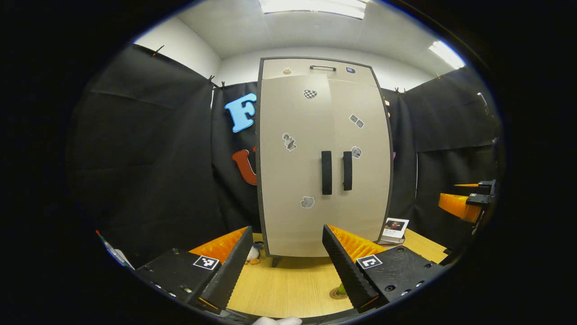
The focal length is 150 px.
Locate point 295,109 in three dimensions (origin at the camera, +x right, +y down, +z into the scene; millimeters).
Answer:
(12, -200, 437)

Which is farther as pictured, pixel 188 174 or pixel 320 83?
pixel 188 174

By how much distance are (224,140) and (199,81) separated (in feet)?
1.876

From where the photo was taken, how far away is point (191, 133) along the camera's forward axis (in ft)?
2.484

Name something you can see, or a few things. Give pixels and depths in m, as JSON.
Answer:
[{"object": "cabinet", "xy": [324, 158], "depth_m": 0.434}]

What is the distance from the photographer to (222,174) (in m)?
1.036

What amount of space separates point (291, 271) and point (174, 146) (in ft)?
3.149

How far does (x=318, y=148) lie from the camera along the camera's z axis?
437mm

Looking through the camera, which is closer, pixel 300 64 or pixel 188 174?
pixel 300 64

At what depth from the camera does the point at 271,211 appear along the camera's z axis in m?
0.471

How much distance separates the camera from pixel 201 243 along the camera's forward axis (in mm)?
746

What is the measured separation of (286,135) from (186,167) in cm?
69.9

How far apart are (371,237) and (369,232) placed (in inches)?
1.65

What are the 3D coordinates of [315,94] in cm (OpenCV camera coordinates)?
(8.0, -26.6, 42.9)

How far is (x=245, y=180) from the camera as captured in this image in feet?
3.511

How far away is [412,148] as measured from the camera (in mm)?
971

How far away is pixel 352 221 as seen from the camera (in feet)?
1.542

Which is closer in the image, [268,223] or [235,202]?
[268,223]
